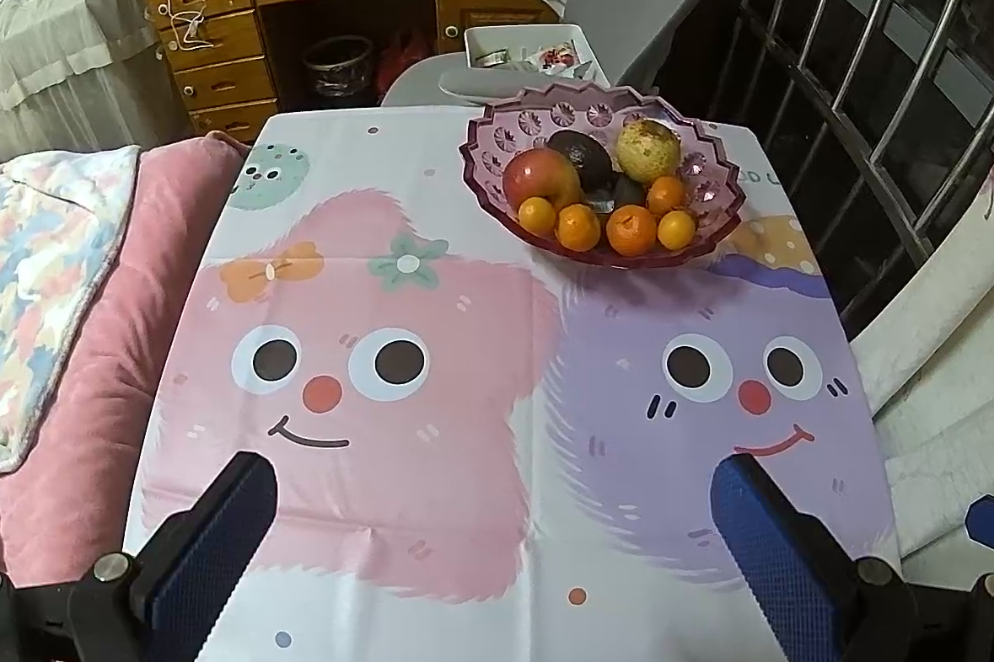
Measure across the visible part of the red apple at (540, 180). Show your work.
Actual size ≈ 6.5 cm
Opposite edges: (503, 189), (577, 172)
Size in pixels = sqrt((577 - 503)^2 + (189 - 172)^2) = 76 px
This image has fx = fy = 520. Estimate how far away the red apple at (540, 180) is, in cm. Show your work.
Distance = focal length * actual size / size in pixels = 520 * 6.5 / 76 = 44.5 cm
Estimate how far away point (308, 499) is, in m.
0.357
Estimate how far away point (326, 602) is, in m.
0.313
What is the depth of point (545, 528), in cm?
34.8
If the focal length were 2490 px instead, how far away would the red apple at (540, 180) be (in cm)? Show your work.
Distance = focal length * actual size / size in pixels = 2490 * 6.5 / 76 = 213.0 cm
